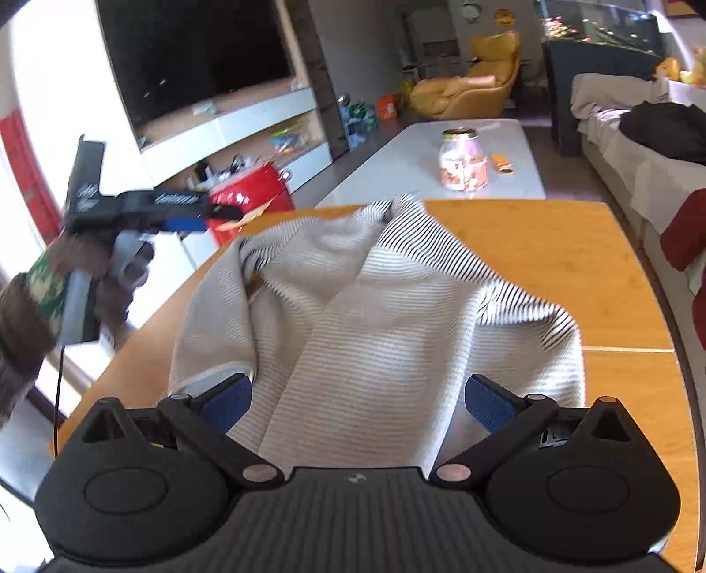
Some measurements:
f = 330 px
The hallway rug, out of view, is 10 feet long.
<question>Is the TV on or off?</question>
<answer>The TV appears to be off.</answer>
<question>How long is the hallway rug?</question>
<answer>10 feet</answer>
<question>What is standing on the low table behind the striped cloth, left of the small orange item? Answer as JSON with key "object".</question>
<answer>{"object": "jar"}</answer>
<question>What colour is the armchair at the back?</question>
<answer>Mustard yellow</answer>
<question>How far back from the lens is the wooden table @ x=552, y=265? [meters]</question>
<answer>About 0.29 m.</answer>
